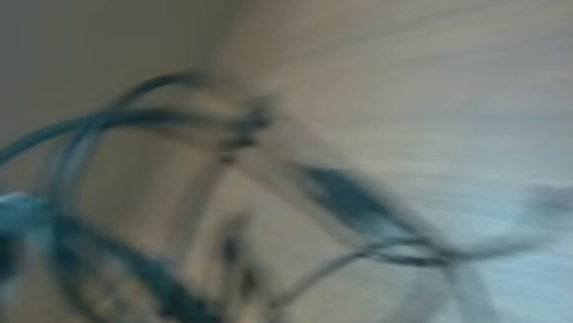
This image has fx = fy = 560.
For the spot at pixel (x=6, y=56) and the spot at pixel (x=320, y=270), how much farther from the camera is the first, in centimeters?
My estimate is 40.9cm.
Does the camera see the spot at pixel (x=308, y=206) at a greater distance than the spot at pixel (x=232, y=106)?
No.
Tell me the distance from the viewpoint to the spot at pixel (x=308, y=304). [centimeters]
It's about 42.7cm away.
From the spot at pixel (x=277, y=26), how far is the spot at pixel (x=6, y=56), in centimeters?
The distance is about 40.7cm.
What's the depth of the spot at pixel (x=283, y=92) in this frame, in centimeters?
Somewhere near 63.9cm.
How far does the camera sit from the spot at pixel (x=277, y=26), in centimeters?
The camera is 74.7cm from the spot at pixel (x=277, y=26).
